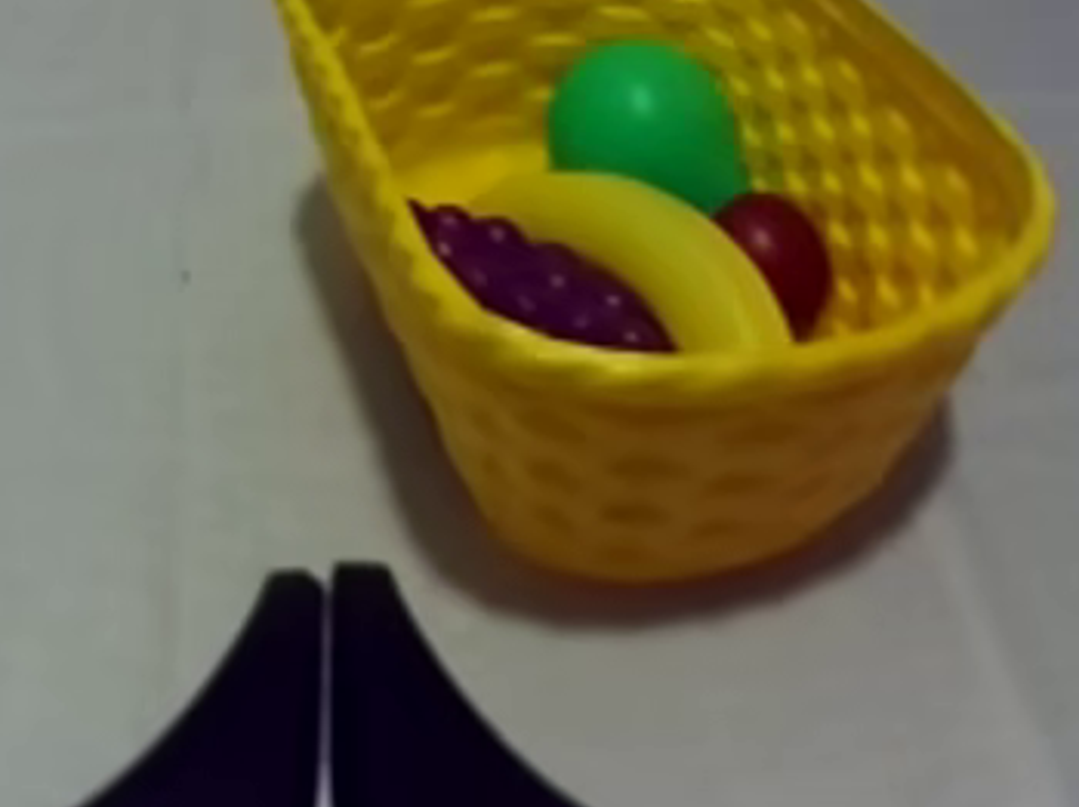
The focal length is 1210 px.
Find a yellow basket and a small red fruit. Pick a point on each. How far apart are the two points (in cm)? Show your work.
Yellow basket: at (658, 463), depth ≈ 25.4 cm
Small red fruit: at (766, 223), depth ≈ 35.5 cm
Offset in the image plane ≈ 8.6 cm
Depth offset = 35.5 - 25.4 = 10.1 cm
Straight-line distance = sqrt(offset in the image plane^2 + depth offset^2) = sqrt(8.6^2 + 10.1^2) = 13.3 cm
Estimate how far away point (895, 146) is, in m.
0.334
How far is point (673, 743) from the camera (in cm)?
27.7
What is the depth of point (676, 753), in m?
0.276
